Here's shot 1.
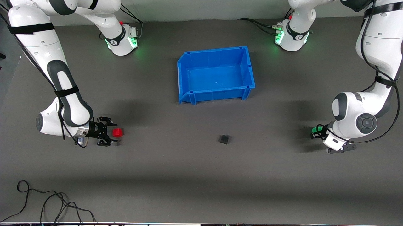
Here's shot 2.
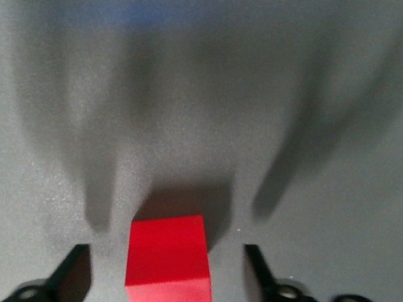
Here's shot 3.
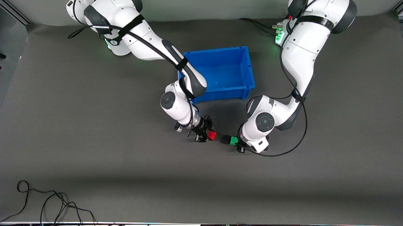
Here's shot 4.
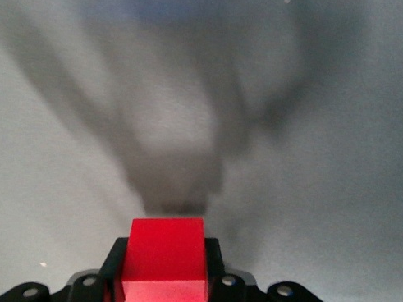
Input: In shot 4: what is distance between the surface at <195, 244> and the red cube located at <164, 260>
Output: 1.6 centimeters.
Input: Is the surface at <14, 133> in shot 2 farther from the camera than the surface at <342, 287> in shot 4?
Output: No.
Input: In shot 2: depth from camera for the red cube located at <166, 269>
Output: 12.7 centimeters.
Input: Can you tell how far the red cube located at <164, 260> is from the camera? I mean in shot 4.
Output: 13.3 centimeters.
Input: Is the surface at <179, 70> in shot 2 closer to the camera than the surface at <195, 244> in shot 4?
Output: Yes.
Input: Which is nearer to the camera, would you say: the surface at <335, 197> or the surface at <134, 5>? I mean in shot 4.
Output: The surface at <134, 5>.
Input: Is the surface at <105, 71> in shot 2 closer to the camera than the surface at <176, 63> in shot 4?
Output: Yes.
